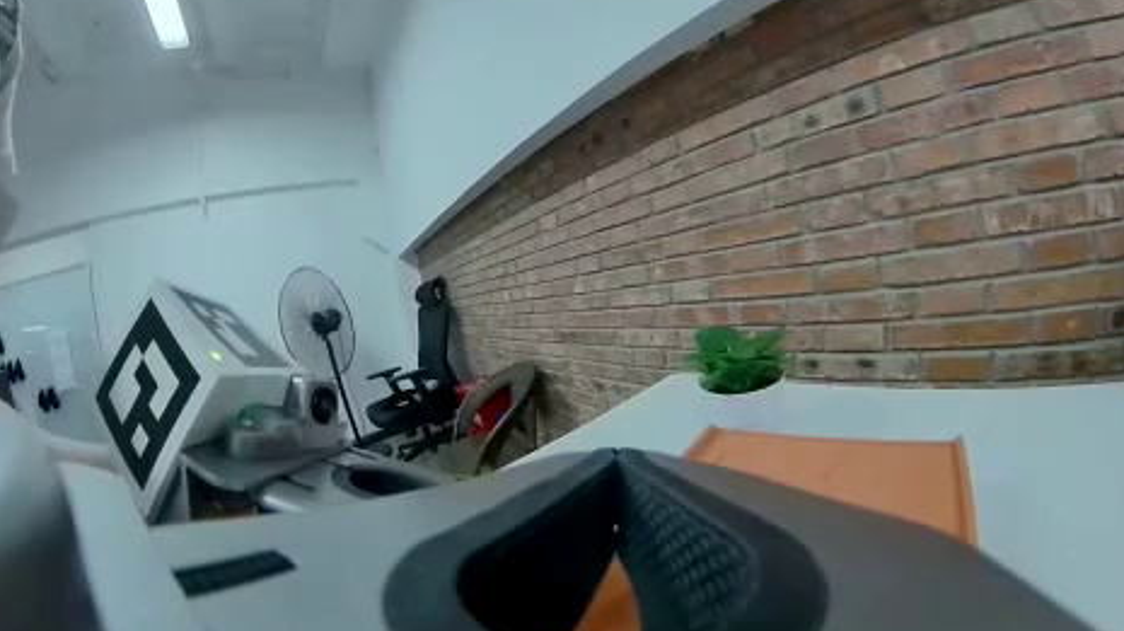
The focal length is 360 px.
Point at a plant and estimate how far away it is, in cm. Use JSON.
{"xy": [738, 361], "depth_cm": 41.0}
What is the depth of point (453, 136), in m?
1.497
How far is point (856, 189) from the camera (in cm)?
57.7
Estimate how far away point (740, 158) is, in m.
0.734
